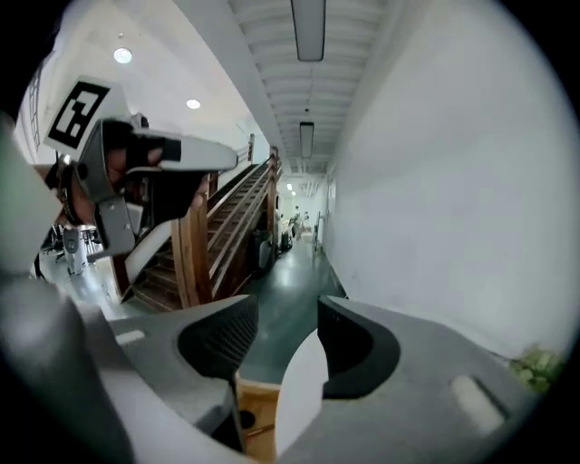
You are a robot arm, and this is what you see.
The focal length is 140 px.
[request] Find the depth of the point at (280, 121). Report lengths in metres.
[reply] The depth is 1.920 metres.
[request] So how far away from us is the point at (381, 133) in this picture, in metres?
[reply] Close to 0.791 metres.
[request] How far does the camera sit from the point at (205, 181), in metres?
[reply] It's roughly 0.143 metres from the lens.
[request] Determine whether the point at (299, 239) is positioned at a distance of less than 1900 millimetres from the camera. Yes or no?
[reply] No.
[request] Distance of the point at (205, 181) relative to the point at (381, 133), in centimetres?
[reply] 127.3 centimetres
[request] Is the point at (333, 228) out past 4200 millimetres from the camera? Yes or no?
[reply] No.
